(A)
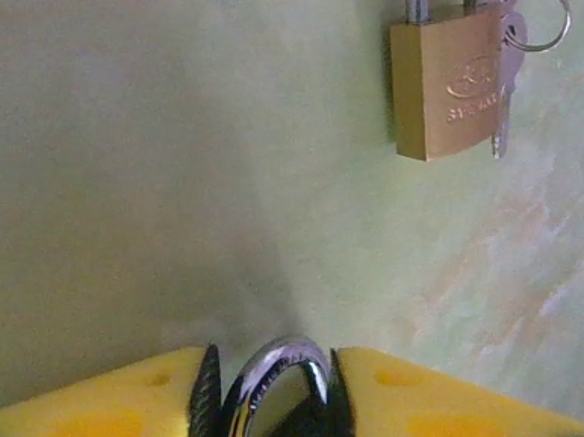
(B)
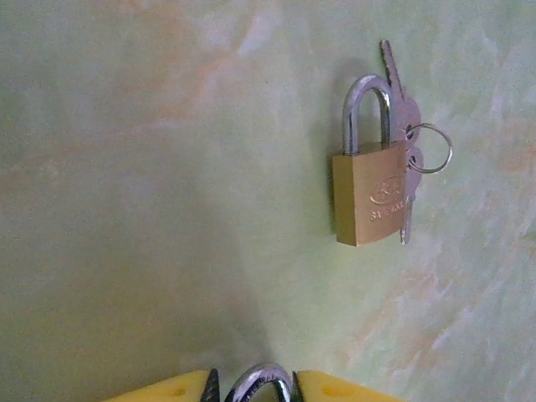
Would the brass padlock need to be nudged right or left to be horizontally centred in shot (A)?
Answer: left
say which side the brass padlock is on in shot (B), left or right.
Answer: right
